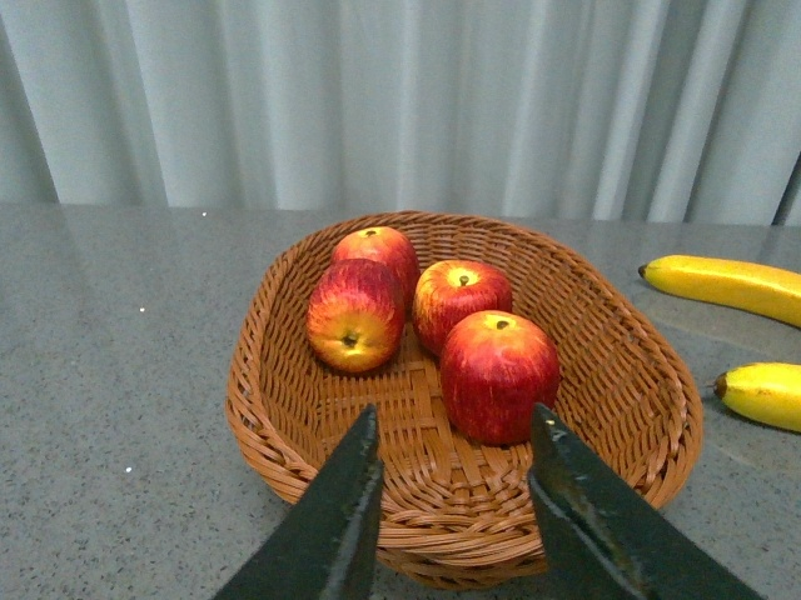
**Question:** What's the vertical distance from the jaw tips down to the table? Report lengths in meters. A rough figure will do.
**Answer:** 0.15 m

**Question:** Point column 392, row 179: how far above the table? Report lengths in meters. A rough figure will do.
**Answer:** 0.04 m

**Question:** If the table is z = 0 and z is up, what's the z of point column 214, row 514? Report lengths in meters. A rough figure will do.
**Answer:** 0.00 m

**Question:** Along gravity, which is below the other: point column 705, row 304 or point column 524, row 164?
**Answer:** Point column 705, row 304

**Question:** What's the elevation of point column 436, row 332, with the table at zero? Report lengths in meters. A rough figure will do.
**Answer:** 0.04 m

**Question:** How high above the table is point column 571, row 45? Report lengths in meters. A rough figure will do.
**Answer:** 0.21 m

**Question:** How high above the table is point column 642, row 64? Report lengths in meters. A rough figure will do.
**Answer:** 0.19 m

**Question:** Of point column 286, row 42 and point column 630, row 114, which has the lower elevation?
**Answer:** Point column 630, row 114

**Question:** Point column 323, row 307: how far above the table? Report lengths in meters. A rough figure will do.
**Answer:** 0.07 m

